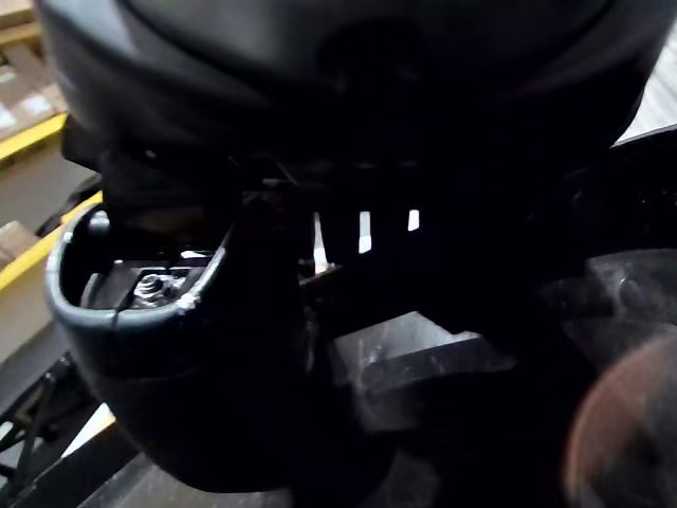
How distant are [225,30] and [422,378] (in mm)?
105

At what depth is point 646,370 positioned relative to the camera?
3.10 inches

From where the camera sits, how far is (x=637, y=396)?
7.4cm

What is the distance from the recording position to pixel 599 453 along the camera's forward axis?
0.070 meters

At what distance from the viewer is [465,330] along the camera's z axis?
0.401ft

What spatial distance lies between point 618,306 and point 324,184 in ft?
0.391

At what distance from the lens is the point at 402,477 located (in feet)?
0.270

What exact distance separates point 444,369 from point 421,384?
0.038ft

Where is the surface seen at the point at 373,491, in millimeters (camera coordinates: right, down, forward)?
(7, 60, 83)

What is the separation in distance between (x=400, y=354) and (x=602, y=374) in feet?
0.204

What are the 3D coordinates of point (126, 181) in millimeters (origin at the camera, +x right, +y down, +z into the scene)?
(-36, -13, 52)

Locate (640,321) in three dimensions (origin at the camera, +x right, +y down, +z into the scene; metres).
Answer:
(0.096, 0.020, 0.104)

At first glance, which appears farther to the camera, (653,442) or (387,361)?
(387,361)

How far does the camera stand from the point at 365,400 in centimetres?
9.8

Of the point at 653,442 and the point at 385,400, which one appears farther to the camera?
the point at 385,400

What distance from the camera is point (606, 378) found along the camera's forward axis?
0.086 metres

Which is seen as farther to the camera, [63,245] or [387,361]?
[387,361]

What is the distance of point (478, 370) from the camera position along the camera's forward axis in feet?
0.371

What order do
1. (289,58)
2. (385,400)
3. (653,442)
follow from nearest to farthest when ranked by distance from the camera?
(289,58), (653,442), (385,400)

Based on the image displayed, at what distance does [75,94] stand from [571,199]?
0.382 feet

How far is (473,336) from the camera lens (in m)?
0.122

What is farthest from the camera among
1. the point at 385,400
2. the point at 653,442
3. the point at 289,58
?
the point at 385,400

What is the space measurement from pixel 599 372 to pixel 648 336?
0.70 inches
